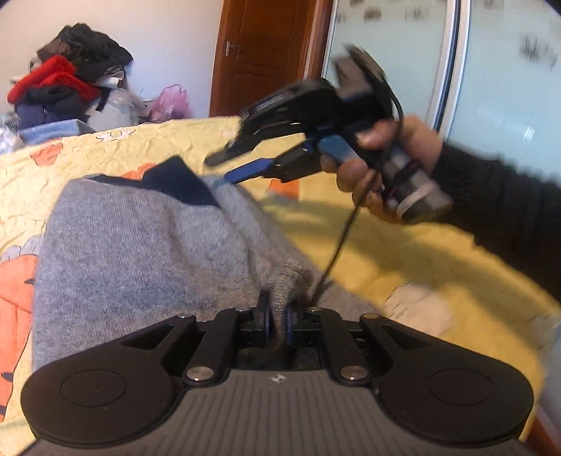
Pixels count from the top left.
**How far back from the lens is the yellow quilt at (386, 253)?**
approx. 27.1cm

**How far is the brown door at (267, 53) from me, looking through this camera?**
approx. 206.0cm

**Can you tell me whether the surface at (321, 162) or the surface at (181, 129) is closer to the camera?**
the surface at (321, 162)

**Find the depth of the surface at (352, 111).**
approx. 21.0cm

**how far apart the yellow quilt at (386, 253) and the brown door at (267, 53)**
approx. 250.2cm

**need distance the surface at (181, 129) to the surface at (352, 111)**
approx. 48.7cm

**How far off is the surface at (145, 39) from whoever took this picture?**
approx. 155.7cm

